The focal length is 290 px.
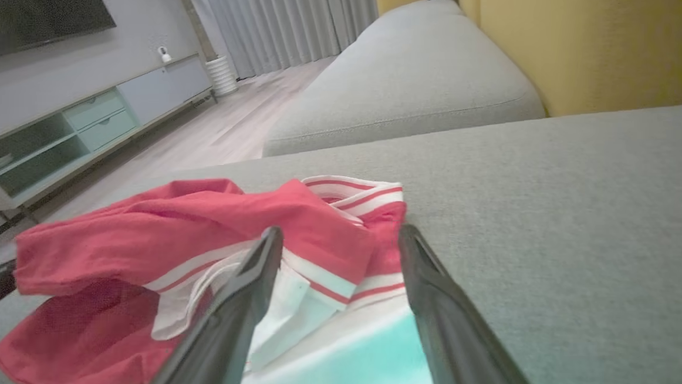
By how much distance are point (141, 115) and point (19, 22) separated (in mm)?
856

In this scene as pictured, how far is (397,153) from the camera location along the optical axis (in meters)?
0.33

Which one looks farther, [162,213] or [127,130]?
[127,130]

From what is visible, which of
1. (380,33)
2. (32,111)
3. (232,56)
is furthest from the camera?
(232,56)

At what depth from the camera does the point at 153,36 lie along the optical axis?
2786 mm

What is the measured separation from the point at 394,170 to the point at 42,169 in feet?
7.64

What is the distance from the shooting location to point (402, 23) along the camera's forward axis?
1418 mm

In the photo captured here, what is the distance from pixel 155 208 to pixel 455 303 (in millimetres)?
191

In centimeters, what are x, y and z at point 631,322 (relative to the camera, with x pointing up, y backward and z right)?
(-5.9, -12.5, 13.3)

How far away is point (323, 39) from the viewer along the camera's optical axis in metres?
3.53

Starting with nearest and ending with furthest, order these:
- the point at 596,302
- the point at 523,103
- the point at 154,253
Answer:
the point at 596,302 → the point at 154,253 → the point at 523,103

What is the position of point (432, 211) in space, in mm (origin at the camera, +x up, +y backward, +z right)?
(-15, -218, 69)

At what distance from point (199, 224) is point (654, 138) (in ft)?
1.19

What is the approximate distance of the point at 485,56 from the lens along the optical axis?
2.115 ft

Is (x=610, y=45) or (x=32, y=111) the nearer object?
(x=610, y=45)

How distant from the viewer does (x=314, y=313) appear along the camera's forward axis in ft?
0.52

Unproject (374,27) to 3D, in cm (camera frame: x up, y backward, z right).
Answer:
(91.2, -166.4, 18.3)

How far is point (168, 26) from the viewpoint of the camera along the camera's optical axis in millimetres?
2962

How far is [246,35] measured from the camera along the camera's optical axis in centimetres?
365.0

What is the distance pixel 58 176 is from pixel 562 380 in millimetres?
2435

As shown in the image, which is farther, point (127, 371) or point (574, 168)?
point (574, 168)

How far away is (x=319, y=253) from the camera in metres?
0.16

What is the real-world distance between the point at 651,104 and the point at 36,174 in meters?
2.57
